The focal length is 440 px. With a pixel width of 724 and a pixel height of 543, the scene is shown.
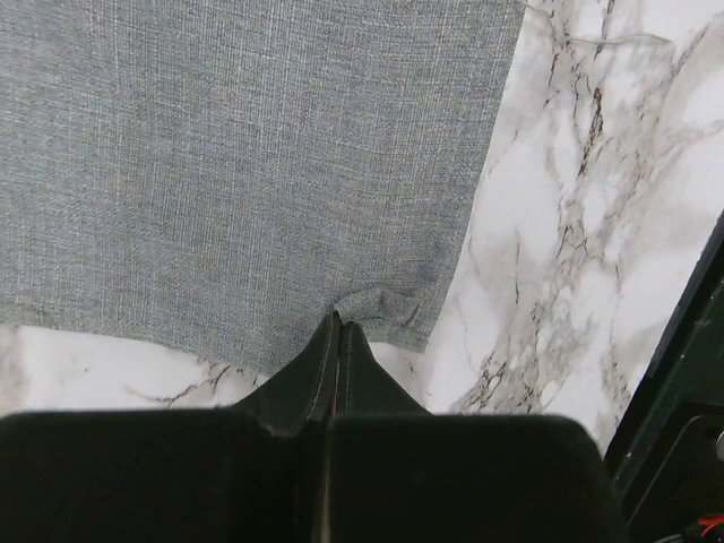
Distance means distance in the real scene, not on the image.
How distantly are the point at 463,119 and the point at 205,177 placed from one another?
9.1 cm

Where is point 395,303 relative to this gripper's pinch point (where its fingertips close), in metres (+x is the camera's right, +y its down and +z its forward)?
(0.018, -0.008, 0.024)

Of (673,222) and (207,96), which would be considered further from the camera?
(673,222)

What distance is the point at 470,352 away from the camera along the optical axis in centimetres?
19.0

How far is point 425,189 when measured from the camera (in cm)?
15.9

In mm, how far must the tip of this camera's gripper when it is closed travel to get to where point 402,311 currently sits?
34

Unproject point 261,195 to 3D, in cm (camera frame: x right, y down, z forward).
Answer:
(-3.6, -2.9, 15.5)

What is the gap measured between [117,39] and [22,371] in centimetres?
12.9

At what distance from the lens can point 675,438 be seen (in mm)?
219

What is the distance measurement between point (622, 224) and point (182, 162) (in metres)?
0.168

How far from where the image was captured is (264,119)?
0.145 meters

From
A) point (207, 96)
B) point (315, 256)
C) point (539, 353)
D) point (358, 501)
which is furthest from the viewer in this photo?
point (539, 353)

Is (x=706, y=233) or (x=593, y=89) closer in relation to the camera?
(x=593, y=89)

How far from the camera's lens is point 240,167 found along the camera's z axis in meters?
0.151

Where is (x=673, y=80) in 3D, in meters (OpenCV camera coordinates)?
(0.111, -0.070, 0.157)

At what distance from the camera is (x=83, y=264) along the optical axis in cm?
15.8

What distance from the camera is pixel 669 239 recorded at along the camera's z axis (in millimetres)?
181

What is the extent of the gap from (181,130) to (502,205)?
11.7 centimetres

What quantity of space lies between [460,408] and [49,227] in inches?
7.02

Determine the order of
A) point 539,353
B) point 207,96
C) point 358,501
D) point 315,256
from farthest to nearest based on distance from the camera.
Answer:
point 539,353 > point 315,256 > point 207,96 > point 358,501

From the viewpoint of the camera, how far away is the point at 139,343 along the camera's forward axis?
0.171 m

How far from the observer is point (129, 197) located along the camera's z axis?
0.496 feet

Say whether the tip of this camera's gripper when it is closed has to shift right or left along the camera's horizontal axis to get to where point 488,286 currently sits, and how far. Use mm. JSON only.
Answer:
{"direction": "right", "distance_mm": 56}

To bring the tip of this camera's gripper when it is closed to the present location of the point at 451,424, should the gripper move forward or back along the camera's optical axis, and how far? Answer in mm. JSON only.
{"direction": "back", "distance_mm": 116}

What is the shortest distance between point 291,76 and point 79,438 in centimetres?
13.3

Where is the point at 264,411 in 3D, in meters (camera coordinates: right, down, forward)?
(-0.017, 0.023, 0.075)

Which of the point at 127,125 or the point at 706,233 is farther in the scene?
the point at 706,233
